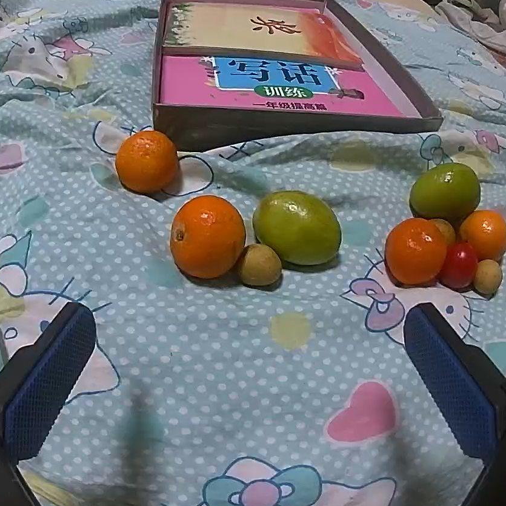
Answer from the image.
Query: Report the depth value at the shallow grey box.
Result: 0.243m.
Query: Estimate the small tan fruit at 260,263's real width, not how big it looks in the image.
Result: 0.023m.
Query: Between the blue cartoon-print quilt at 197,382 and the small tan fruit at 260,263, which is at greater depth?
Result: The small tan fruit.
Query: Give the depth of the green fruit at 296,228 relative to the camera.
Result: 0.192m.
